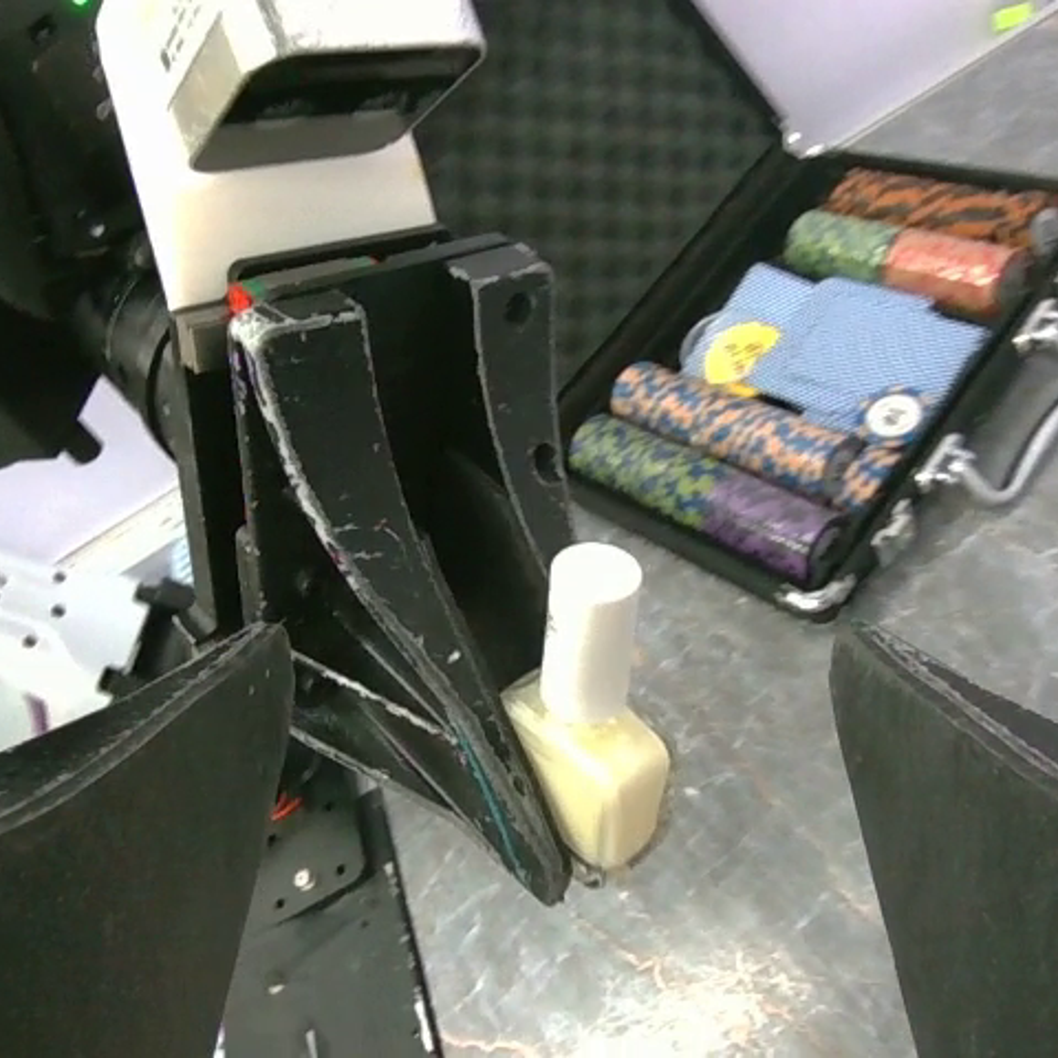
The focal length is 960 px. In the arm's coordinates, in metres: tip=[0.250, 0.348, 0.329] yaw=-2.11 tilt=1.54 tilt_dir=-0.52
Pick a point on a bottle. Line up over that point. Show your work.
Bottle: at (594, 748)
Spot straight below the gripper: (632, 722)
Offset right in the picture ≈ -0.008 m
Offset up in the picture ≈ -0.002 m
Picture right, in the arm's axes = (cos(yaw), sin(yaw)) = (cos(-2.11), sin(-2.11)) = (-0.513, -0.858)
Picture up, in the arm's axes = (-sin(yaw), cos(yaw)) = (0.858, -0.513)
Move = offset right * picture right + offset up * picture up = -0.008 * (-0.513, -0.858) + (-0.002) * (0.858, -0.513) = (0.002, 0.008) m
Goal = tip + move = (0.250, 0.348) + (0.002, 0.008) = (0.252, 0.356) m
Length of the move = sqrt(0.002^2 + 0.008^2) = 0.008 m
Lined up before moving (within 0.02 m)? 0.008 < 0.02, so yes
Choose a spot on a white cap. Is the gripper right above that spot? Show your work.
White cap: at (594, 567)
Spot straight below the gripper: (632, 722)
Offset right in the picture ≈ 0.004 m
Offset up in the picture ≈ 0.017 m
Picture right, in the arm's axes = (cos(yaw), sin(yaw)) = (cos(-2.11), sin(-2.11)) = (-0.513, -0.858)
Picture up, in the arm's axes = (-sin(yaw), cos(yaw)) = (0.858, -0.513)
Move = offset right * picture right + offset up * picture up = 0.004 * (-0.513, -0.858) + 0.017 * (0.858, -0.513) = (0.013, -0.012) m
Goal = tip + move = (0.250, 0.348) + (0.013, -0.012) = (0.263, 0.336) m
Length of the move = sqrt(0.013^2 + (-0.012)^2) = 0.018 m
Lined up (within 0.02 m)? 0.018 < 0.02, so yes
